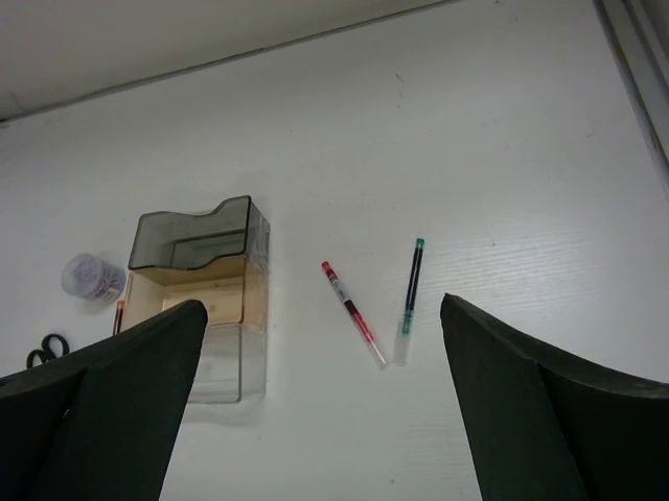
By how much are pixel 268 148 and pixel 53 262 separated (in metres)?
0.379

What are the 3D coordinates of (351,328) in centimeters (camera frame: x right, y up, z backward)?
(1.7, -8.4, -46.7)

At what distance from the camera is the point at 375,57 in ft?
1.981

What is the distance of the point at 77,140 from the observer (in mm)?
726

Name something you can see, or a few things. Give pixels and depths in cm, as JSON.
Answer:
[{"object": "dark pen", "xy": [412, 287], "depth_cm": 46.0}]

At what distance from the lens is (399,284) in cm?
47.0

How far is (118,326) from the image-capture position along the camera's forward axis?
1.819 feet

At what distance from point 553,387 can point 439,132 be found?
0.499 meters

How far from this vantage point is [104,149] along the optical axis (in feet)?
2.287

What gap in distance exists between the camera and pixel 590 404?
62mm

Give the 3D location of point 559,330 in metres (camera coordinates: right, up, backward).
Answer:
(0.222, -0.077, -0.407)

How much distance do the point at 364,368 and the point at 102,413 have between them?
38.2cm

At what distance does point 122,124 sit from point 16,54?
21.6 cm

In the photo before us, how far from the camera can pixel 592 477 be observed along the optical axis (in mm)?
65

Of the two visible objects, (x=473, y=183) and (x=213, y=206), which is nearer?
(x=473, y=183)

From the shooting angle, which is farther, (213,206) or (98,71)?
(98,71)

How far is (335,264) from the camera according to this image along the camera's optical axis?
1.644 feet

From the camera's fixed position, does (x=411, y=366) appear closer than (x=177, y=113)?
Yes
